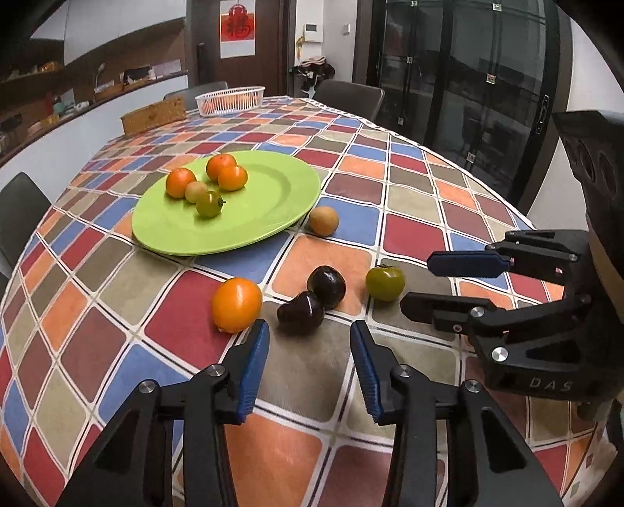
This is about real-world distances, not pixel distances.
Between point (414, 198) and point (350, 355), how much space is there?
0.224 metres

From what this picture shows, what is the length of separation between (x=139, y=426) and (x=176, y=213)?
22.8 centimetres

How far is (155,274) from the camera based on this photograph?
175 millimetres

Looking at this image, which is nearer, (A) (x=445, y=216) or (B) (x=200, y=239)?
(B) (x=200, y=239)

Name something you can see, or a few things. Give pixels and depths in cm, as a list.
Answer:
- green persimmon (385, 277): 15.4 cm
- tan fruit (324, 221): 20.1 cm
- woven box (154, 115): 59.0 cm
- orange fruit (236, 299): 13.5 cm
- green plate (273, 203): 24.1 cm
- white basket (230, 100): 62.7 cm

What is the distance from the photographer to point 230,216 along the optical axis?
0.225 metres

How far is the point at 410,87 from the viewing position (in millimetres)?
1174

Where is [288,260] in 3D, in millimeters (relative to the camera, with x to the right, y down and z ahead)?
(-17, -4, 191)

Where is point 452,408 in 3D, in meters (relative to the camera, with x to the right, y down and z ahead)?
(0.050, 0.050, 0.062)

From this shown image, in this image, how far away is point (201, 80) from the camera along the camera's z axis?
1500 millimetres

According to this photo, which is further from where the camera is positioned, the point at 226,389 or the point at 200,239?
the point at 200,239

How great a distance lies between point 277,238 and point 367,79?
1.913m

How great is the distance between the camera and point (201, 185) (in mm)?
232

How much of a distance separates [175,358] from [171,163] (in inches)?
14.13

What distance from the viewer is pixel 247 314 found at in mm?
137

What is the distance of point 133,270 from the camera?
0.177 metres

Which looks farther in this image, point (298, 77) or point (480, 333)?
point (298, 77)

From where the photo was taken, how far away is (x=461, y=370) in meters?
0.127
